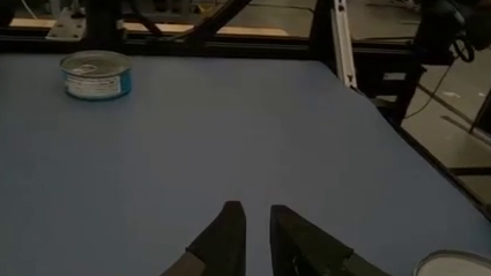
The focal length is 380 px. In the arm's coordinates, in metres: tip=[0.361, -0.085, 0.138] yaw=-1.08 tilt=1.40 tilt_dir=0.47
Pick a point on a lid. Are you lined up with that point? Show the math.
Lid: pixel (454, 275)
Where the gripper would land if it went straight down: below the image
Gap right in the image ~ 0.148 m
Gap up in the image ~ 0.085 m
Image right, in the arm's axes = (cos(yaw), sin(yaw)) = (cos(-1.08), sin(-1.08)) = (0.471, -0.882)
Image up, in the arm's axes = (-sin(yaw), cos(yaw)) = (0.882, 0.471)
Move = gap right * image right + gap up * image up = 0.148 * (0.471, -0.882) + 0.085 * (0.882, 0.471) = (0.145, -0.091) m
Goal = tip + move = (0.361, -0.085) + (0.145, -0.091) = (0.506, -0.176) m
Distance to move = sqrt(0.145**2 + (-0.091)**2) = 0.171 m
Lined up (within 0.02 m)? 0.171 >= 0.02, so no
